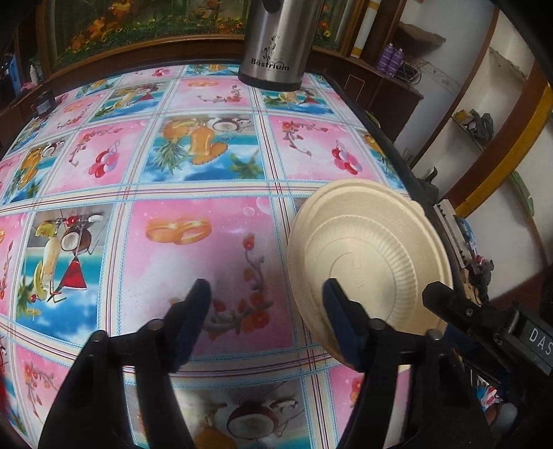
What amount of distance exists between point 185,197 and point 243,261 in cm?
7.7

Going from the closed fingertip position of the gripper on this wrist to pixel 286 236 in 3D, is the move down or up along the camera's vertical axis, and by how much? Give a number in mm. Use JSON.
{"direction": "up", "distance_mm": 26}

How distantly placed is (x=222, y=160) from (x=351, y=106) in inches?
12.21

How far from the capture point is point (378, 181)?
0.237 m

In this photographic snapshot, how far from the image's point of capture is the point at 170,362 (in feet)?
0.203

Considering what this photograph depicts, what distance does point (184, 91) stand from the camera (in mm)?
283

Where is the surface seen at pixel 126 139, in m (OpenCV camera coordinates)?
(-0.172, -0.108, 0.206)

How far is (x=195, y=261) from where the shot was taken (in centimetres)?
14.9

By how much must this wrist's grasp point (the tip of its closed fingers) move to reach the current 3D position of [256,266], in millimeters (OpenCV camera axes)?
(-6, -5, 25)

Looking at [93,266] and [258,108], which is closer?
[93,266]

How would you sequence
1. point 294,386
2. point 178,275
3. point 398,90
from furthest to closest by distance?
point 398,90, point 178,275, point 294,386

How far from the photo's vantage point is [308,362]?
4.86 inches

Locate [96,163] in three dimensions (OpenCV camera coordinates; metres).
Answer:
(-0.194, -0.072, 0.180)

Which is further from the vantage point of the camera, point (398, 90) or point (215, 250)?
point (398, 90)

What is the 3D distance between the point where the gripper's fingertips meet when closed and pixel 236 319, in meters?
0.034

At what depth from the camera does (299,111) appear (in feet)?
0.967

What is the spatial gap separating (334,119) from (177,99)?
0.822 feet

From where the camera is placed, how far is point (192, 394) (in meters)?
0.099

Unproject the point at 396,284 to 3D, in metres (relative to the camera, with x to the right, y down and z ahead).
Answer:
(0.120, 0.053, 0.164)

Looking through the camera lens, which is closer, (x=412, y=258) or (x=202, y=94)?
(x=412, y=258)

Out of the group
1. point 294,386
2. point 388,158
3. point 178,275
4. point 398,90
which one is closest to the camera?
point 294,386

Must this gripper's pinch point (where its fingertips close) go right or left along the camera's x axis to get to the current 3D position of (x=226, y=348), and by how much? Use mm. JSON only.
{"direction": "left", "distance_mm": 26}

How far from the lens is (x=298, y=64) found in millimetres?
292

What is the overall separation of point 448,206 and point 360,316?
1129mm

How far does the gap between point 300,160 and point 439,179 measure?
1.264m

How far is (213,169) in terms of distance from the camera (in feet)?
0.651

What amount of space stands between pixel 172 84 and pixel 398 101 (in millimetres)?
1322
